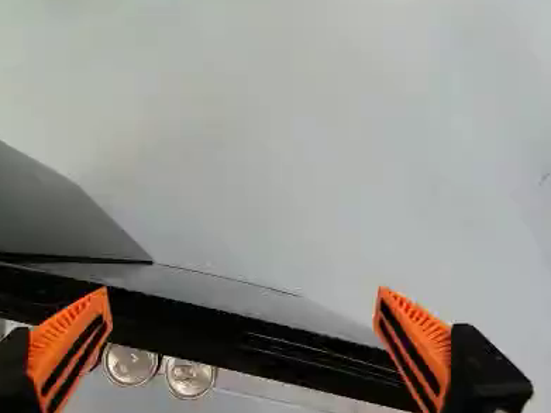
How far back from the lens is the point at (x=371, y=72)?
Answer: Estimated at 122.9cm.
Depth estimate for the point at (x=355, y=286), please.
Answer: It's about 108.3cm away.
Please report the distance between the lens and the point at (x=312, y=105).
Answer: Maybe 118.0cm.
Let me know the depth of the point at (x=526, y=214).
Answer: 119.2cm or so.
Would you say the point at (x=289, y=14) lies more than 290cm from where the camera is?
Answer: No.
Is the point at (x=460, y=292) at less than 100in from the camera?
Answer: Yes.
